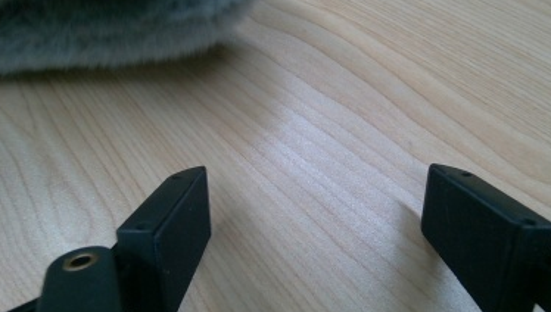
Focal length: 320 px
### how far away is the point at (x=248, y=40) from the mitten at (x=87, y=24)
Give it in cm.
6.5 cm

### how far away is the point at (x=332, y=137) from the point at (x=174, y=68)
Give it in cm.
7.6 cm

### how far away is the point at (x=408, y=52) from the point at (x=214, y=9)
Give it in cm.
8.7 cm

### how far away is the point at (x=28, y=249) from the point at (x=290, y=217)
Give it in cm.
8.4 cm

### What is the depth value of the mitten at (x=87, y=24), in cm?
12.7 cm

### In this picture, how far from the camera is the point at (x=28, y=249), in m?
0.104 m

